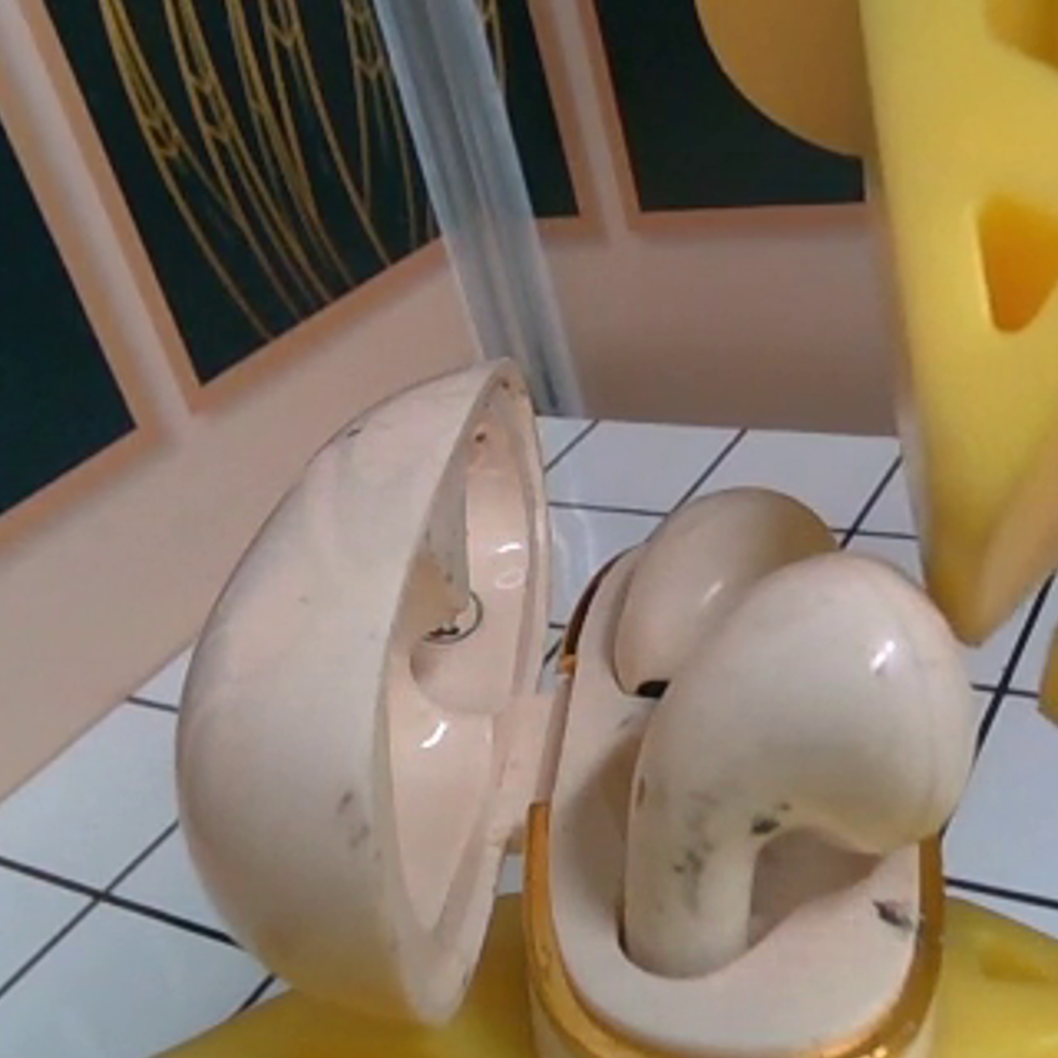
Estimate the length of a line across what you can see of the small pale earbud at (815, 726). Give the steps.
Physical size ≈ 1.8 cm
Endpoints: (630, 841), (953, 641)
Size in pixels = √((953 − 630)² + (841 − 641)²) = 380 px
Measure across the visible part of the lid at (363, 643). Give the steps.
Physical size ≈ 3.5 cm
Endpoints: (355, 1008), (369, 409)
Size in pixels = √((369 − 355)² + (1008 − 409)²) = 599 px
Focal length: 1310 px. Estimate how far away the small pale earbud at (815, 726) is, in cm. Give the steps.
Depth = focal length × physical size / size in pixels = 1310 × 1.8 / 380 = 6.2 cm
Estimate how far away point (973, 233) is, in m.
0.062
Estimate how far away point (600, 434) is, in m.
0.778
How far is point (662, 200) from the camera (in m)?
0.773
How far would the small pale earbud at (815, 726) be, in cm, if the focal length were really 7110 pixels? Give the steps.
Depth = focal length × physical size / size in pixels = 7110 × 1.8 / 380 = 33.7 cm
